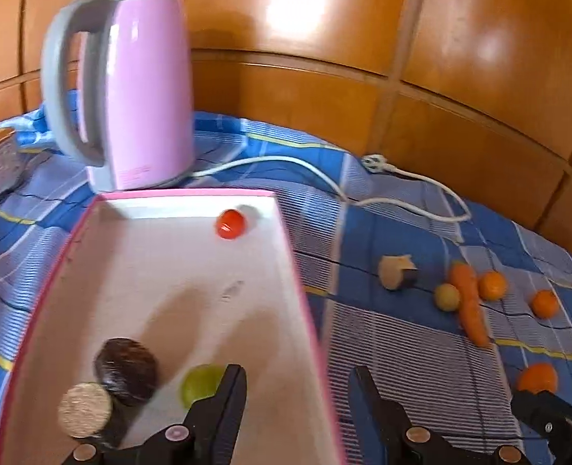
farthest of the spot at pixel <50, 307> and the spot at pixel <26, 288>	The spot at pixel <26, 288>
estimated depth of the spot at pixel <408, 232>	0.353 m
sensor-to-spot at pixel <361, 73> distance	0.445 m
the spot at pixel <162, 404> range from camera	0.156 m
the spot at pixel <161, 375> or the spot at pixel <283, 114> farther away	The spot at pixel <283, 114>
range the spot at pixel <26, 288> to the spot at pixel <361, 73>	0.512 m
